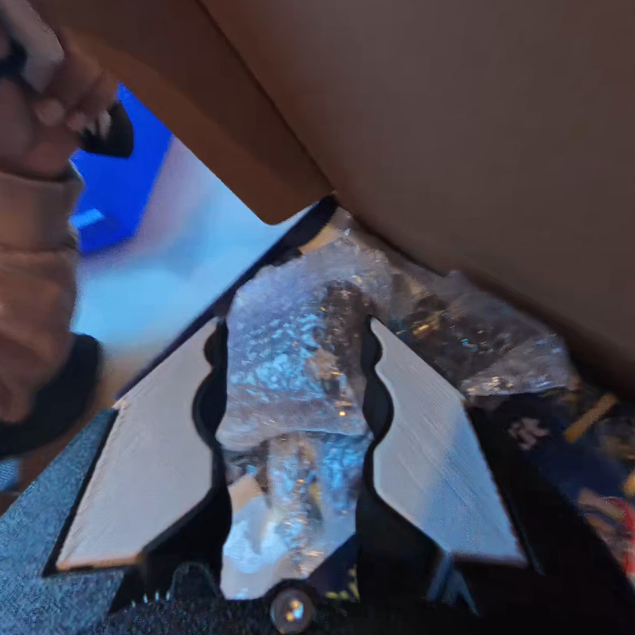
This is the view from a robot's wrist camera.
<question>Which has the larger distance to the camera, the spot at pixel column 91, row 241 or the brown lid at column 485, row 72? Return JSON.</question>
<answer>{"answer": "spot at pixel column 91, row 241"}</answer>
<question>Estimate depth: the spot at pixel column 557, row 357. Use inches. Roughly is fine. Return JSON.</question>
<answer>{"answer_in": 6}</answer>
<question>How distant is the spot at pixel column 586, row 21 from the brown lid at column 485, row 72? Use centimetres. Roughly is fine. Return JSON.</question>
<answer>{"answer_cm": 3}</answer>
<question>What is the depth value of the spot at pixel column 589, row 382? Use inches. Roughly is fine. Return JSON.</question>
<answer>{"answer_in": 7}</answer>
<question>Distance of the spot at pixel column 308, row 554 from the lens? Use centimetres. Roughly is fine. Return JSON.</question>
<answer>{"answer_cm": 17}</answer>
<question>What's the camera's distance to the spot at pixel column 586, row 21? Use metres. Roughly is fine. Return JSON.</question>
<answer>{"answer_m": 0.07}</answer>
